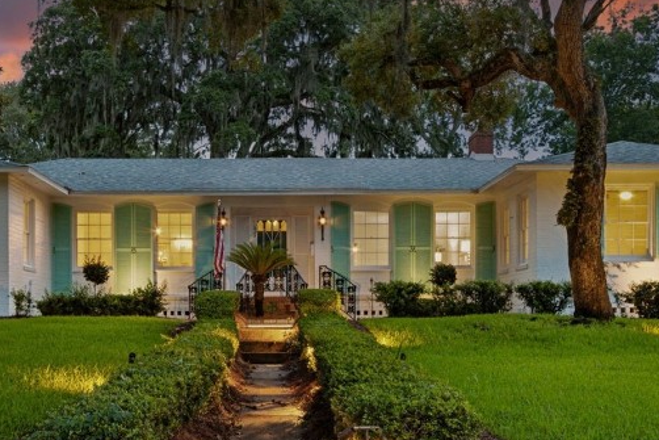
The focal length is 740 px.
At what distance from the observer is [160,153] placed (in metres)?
28.8

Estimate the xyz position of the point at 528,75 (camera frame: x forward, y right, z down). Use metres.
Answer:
(12.99, 3.25, -2.33)

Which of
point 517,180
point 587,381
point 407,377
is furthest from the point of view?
point 517,180

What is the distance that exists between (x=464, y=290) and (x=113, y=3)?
856cm

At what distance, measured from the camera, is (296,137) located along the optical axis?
2906 centimetres

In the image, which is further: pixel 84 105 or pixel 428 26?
pixel 84 105

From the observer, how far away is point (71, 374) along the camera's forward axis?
6871 mm

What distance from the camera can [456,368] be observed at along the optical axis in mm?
8264

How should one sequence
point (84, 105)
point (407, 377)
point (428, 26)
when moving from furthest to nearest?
point (84, 105), point (428, 26), point (407, 377)

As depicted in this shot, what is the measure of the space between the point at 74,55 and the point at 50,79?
4.15ft

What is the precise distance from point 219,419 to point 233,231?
39.9 feet

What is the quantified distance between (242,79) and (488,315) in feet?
54.9

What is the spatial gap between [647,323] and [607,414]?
670 cm

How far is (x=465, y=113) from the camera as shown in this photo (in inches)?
578

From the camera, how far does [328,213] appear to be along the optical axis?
17290 millimetres

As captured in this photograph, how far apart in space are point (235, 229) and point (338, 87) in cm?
1169

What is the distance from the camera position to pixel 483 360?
887 centimetres

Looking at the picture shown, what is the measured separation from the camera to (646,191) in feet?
53.3

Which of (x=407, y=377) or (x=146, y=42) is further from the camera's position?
(x=146, y=42)

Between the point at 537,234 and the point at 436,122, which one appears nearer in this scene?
the point at 537,234

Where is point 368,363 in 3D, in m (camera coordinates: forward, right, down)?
(5.21, 0.26, 1.03)

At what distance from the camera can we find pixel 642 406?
6.25m

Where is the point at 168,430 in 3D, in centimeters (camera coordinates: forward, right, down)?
(413, -94, 122)
